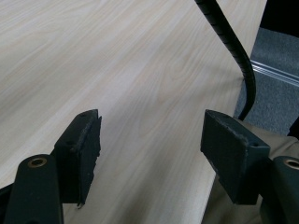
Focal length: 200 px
Query: Distance of the spot at pixel (5, 55) from the lens in mm?
Result: 218 millimetres
Query: Between the spot at pixel (152, 63) and the spot at pixel (26, 22), what's the distance in mm?
Result: 181 millimetres
Query: Depth ordering question: the spot at pixel (47, 131) in front of the spot at pixel (135, 109) relative to the camera? Write 1 for yes and 0 for no.
Result: 1
Query: How far is the spot at pixel (78, 19) from where the picture was taken in mm?
Result: 274 millimetres
Query: Taking depth into account, what's the distance between the spot at pixel (135, 109) and the spot at pixel (78, 19) in mm?
Result: 172 millimetres
